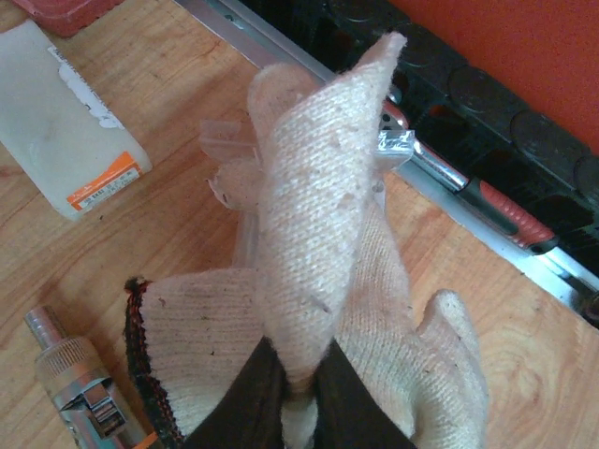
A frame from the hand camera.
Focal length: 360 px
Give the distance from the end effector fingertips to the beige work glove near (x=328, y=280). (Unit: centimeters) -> approximately 2.6 cm
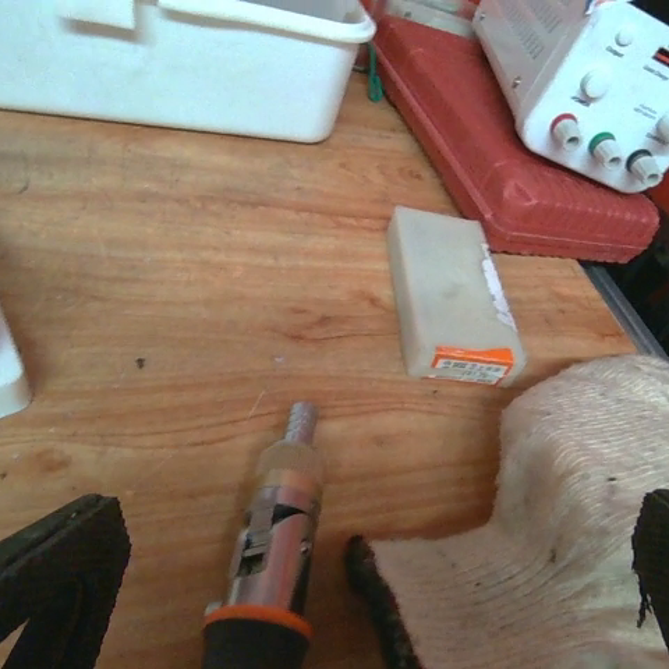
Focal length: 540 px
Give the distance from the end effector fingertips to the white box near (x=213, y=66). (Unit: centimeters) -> approximately 25.4 cm
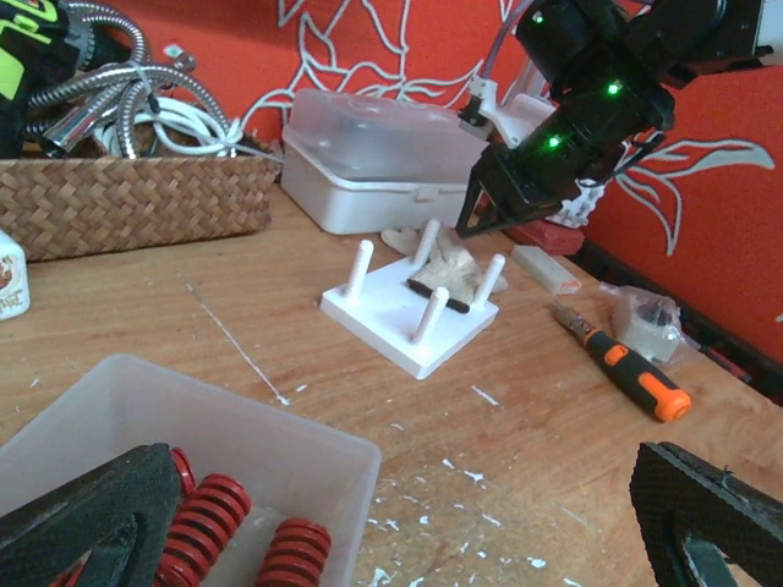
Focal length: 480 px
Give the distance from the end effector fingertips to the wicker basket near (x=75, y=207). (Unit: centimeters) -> approximately 38.1 cm
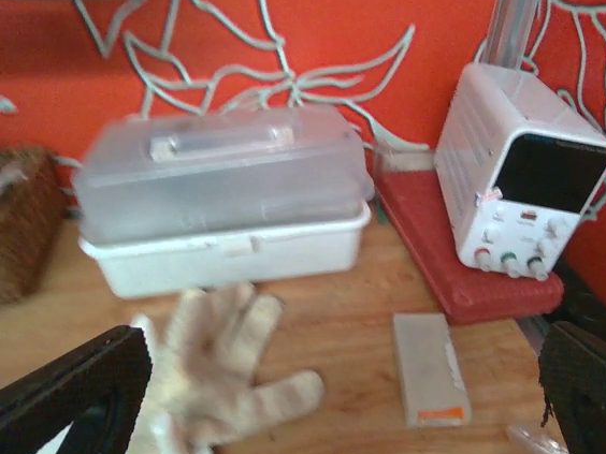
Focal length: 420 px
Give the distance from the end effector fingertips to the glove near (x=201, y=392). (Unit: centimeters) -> approximately 24.0 cm
